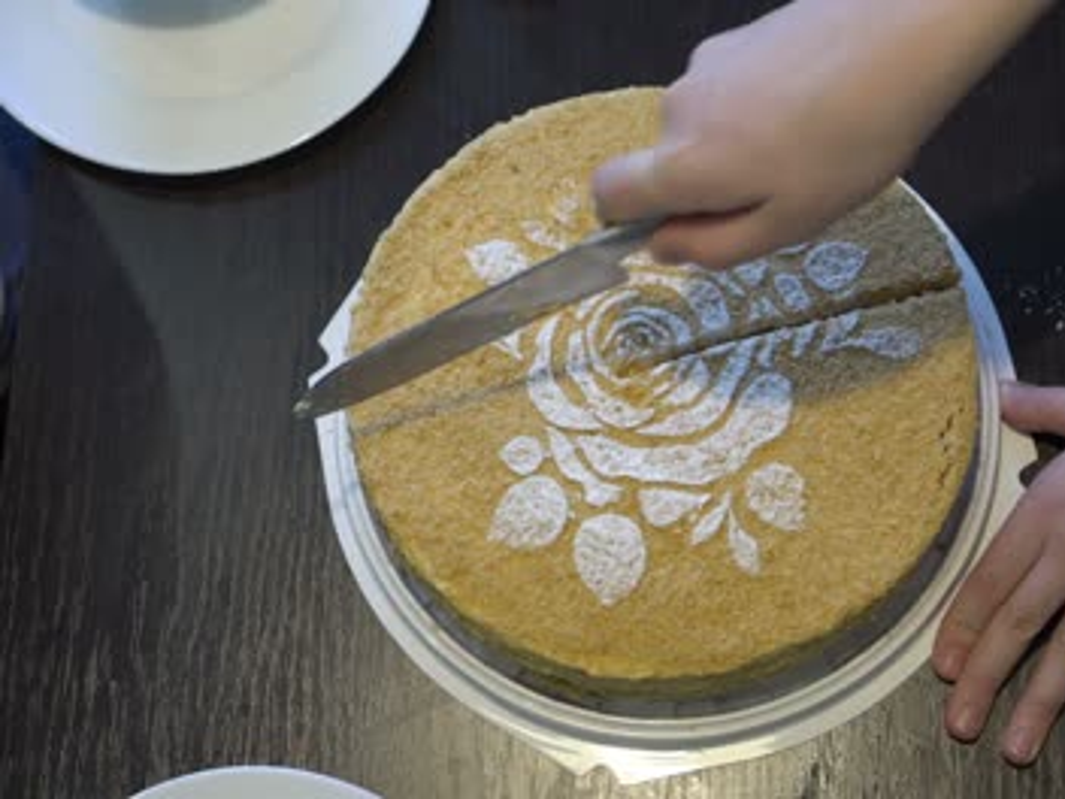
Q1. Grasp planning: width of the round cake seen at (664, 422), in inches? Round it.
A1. 9in

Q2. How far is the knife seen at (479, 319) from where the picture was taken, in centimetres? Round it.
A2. 84cm

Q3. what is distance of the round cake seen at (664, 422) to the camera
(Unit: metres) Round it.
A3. 0.87m

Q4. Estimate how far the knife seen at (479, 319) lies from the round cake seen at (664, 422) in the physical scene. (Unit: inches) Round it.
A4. 3in

